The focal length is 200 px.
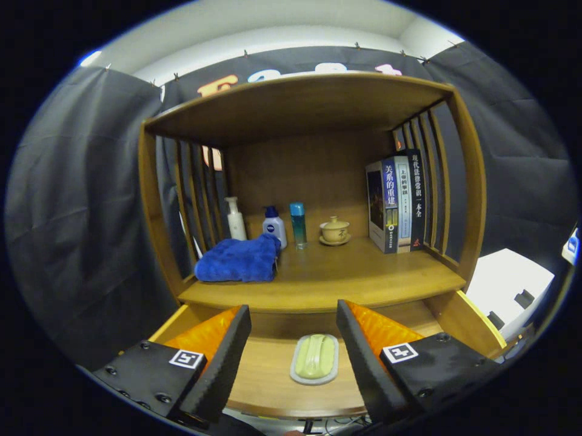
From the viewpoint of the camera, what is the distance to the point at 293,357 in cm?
25.8

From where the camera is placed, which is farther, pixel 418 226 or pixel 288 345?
pixel 418 226

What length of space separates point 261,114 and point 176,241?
101.8 cm

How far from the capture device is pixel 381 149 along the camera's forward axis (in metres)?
0.553

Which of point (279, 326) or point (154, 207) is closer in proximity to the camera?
point (154, 207)

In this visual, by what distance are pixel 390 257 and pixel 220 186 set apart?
527mm

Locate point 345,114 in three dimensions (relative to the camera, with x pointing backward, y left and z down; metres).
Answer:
(-0.400, -0.130, -0.284)

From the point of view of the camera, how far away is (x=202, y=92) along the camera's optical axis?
0.966m

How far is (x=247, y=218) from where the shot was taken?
659 millimetres

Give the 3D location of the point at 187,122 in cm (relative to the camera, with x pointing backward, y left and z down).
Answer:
(-32.0, 21.0, -22.7)

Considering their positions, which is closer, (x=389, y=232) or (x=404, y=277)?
(x=404, y=277)

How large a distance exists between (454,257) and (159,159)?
4.747 ft

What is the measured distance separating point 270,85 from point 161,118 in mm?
212

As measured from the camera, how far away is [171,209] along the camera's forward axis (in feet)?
3.465

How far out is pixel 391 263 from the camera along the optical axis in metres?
0.380

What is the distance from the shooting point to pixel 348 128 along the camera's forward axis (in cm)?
51.9

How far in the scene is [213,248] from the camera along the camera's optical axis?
0.430 meters
